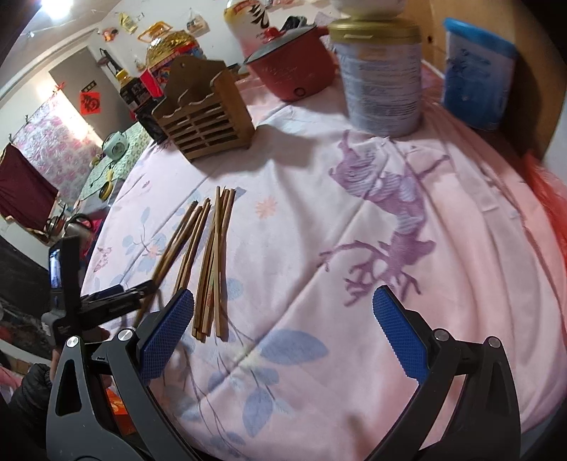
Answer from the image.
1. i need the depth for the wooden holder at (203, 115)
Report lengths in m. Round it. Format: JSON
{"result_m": 0.30}
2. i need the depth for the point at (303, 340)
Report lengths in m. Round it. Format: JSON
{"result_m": 0.18}
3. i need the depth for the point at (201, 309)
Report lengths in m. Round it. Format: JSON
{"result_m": 0.23}
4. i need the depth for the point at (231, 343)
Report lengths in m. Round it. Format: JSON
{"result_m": 0.20}
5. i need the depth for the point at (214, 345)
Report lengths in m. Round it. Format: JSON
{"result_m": 0.20}
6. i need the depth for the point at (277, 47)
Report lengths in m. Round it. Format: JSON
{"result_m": 0.28}
